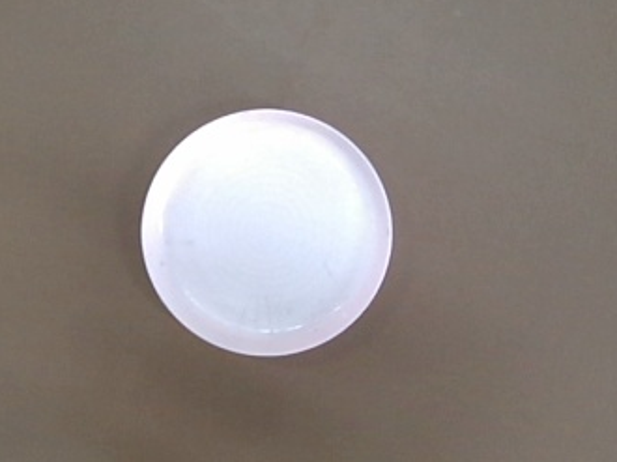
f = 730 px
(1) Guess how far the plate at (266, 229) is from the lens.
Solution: 550 mm.
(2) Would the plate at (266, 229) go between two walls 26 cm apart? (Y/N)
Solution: Y.
